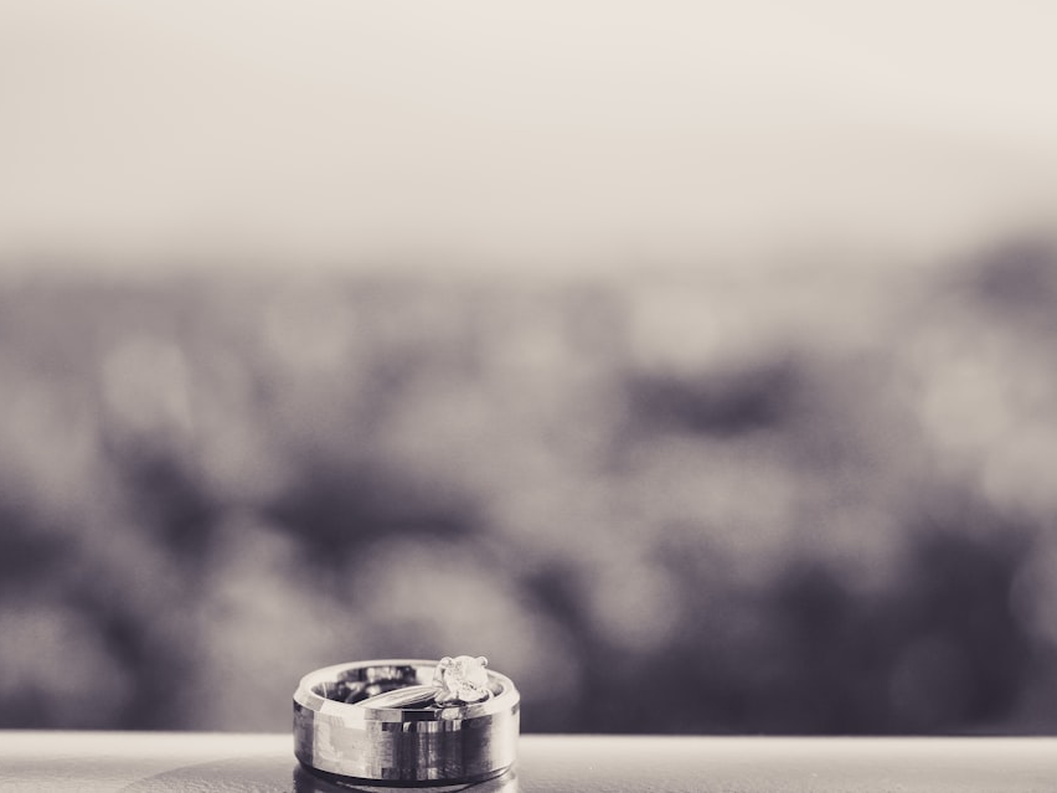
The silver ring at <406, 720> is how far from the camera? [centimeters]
13.8 cm
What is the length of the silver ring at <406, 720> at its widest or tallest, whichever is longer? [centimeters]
2.4 cm
